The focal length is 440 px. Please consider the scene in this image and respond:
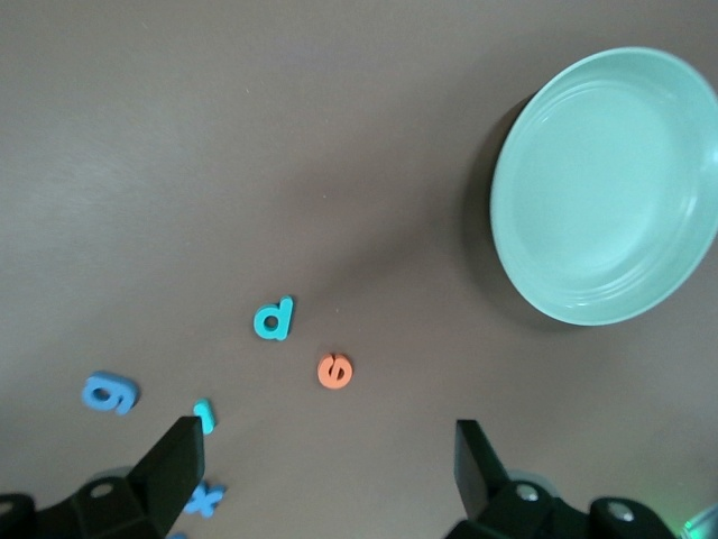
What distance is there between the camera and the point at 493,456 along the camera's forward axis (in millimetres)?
123

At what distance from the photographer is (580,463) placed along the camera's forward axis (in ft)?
1.320

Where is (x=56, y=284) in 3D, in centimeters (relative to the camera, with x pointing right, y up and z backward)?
(-20.0, -0.9, -28.2)

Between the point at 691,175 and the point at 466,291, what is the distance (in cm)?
20.3

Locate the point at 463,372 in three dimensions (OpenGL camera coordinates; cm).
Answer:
(8.4, -8.3, -35.5)

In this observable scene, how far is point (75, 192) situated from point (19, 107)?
0.055 metres

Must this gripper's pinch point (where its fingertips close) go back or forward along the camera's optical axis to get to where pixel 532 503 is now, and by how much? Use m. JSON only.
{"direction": "back", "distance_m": 0.064}

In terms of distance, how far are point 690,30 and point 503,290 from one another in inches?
9.24

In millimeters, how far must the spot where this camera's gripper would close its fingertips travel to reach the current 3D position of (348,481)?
228

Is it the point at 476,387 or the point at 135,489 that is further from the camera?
the point at 476,387

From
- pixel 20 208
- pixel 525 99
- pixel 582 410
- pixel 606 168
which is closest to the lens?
pixel 20 208

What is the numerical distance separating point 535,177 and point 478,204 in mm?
47

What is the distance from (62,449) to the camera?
0.309 meters

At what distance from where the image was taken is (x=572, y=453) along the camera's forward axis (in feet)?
1.305

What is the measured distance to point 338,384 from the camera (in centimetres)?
33.1

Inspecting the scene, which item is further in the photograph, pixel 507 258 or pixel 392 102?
pixel 507 258

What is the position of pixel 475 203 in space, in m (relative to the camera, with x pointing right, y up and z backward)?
(0.084, 0.050, -0.321)

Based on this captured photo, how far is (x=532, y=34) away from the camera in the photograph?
0.981 feet

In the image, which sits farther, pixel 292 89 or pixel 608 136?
pixel 608 136

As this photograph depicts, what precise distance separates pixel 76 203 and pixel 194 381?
14.3cm

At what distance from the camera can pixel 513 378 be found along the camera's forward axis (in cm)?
36.6

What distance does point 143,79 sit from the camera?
262 millimetres

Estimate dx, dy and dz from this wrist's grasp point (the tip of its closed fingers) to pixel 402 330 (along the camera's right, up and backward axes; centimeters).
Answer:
(4.2, 1.4, -17.2)

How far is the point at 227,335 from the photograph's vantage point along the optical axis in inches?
12.25

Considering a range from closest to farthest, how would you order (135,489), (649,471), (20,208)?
(135,489) < (20,208) < (649,471)

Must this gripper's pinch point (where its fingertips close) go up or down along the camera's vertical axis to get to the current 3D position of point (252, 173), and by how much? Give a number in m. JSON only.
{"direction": "up", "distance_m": 0.124}

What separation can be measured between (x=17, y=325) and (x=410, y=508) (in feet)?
1.096
